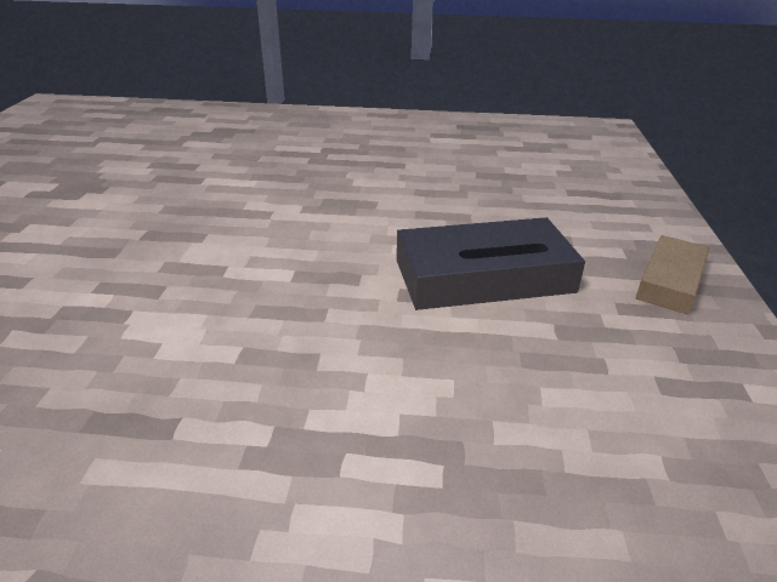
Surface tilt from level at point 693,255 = 0 degrees
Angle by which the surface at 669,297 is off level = 90 degrees
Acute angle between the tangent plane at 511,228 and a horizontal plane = 0 degrees
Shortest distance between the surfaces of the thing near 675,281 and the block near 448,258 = 3.6cm
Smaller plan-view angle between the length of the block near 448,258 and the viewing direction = 78 degrees
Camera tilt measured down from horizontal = 35 degrees
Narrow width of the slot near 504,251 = 1.1cm
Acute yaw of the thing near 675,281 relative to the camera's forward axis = 30 degrees
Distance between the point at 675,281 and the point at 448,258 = 14.3cm
